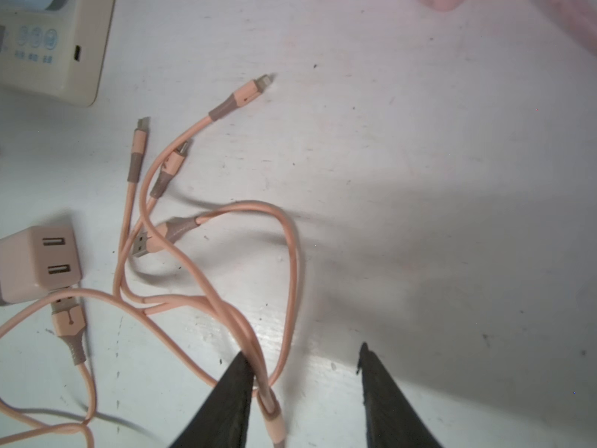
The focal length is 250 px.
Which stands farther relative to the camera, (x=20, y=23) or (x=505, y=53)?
(x=20, y=23)

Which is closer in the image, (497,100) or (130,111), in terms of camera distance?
(497,100)

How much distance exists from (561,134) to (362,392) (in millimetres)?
141

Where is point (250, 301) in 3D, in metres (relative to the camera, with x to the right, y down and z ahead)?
(-0.027, 0.041, 0.144)

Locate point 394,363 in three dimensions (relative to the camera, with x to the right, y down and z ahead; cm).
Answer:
(4.7, 6.3, 12.2)

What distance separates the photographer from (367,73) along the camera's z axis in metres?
0.125

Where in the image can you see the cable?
[210, 298]

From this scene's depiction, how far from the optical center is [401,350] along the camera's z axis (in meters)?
0.121

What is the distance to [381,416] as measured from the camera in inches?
2.72

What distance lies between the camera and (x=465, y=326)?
113 mm

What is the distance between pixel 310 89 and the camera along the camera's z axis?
0.134 meters

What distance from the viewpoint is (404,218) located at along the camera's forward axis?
0.120 meters

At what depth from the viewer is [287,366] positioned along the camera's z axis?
0.137 metres

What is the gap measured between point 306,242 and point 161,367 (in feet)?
0.399

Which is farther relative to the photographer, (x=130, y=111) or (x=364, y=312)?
(x=130, y=111)

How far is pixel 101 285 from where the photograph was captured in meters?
0.177

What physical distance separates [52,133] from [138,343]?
16.1 cm

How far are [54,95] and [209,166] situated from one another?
4.59 inches
